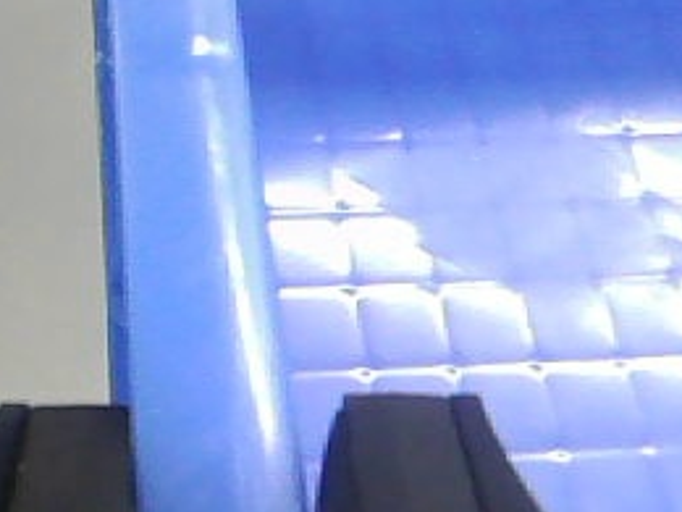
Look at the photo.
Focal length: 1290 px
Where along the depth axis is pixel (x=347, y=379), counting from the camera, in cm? 31.3 centimetres
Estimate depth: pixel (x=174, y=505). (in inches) 4.4 inches
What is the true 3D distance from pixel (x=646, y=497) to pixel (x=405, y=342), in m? 0.062 metres
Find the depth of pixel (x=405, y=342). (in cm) 31.8 centimetres
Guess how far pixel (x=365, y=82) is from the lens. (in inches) 14.0 inches
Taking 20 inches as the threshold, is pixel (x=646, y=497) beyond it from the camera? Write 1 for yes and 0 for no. 0
